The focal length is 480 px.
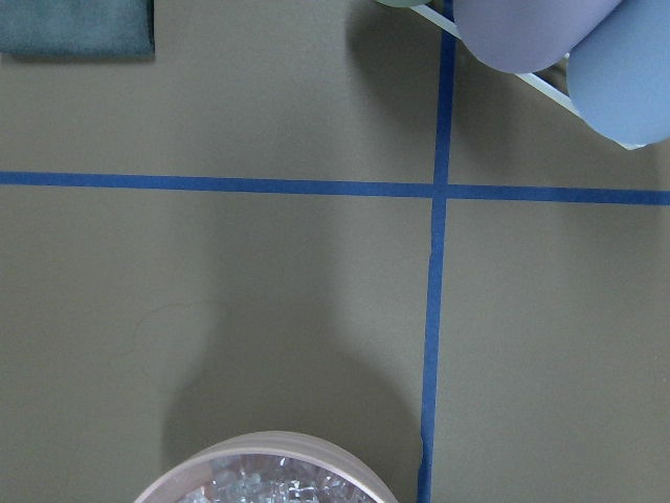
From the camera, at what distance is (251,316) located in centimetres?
36.9

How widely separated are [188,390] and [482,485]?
0.234m

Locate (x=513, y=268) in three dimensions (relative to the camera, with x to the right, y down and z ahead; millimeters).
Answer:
(128, 14, 349)

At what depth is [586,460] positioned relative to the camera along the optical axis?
0.352m

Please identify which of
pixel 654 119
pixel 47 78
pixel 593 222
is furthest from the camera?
pixel 47 78

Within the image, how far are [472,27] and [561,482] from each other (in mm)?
319

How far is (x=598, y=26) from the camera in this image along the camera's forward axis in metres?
0.253

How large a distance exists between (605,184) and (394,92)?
0.162m

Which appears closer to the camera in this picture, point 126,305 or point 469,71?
point 469,71

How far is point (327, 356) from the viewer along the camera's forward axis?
0.366m

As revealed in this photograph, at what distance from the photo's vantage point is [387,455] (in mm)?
365

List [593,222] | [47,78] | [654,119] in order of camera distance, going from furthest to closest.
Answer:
[47,78] > [593,222] > [654,119]

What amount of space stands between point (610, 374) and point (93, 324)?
39.1 centimetres

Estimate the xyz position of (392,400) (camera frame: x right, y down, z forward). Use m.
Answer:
(0.042, 0.113, 0.363)

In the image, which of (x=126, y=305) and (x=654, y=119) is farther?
(x=126, y=305)

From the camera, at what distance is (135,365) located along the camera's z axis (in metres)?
0.380

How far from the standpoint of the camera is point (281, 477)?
13.38 inches

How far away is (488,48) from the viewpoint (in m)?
0.270

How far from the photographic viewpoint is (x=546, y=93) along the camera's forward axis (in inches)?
13.18

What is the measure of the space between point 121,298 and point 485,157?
29.4 centimetres

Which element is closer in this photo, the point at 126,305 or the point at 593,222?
the point at 593,222

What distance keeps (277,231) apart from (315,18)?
0.157 meters

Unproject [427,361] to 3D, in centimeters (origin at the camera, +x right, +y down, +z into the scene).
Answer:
(6.8, 8.2, 35.9)
